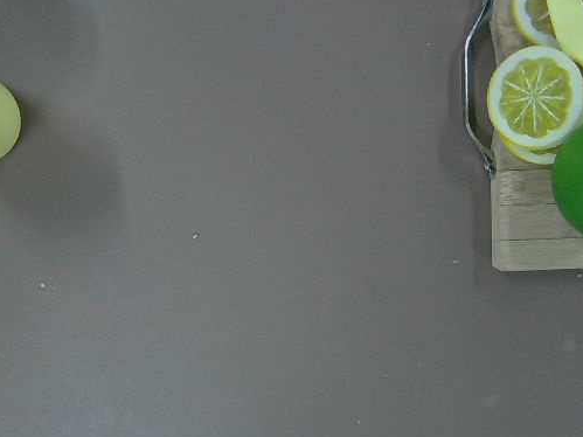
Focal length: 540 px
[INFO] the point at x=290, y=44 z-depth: 352mm.
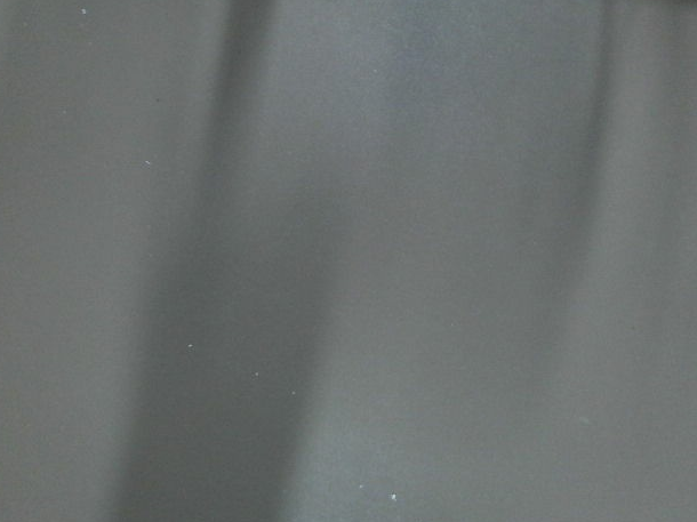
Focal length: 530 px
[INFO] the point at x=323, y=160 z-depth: 285mm.
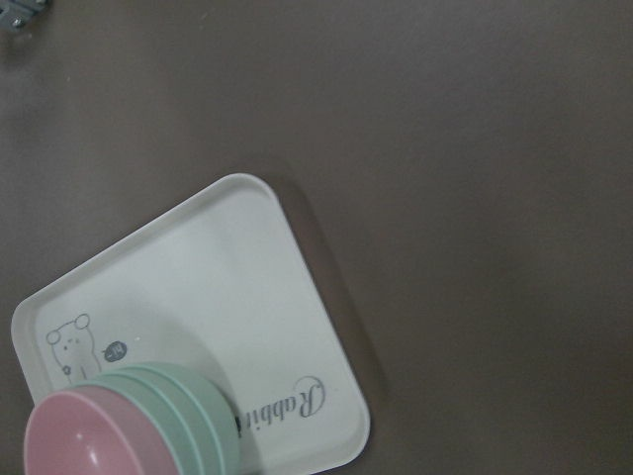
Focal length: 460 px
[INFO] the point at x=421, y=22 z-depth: 292mm.
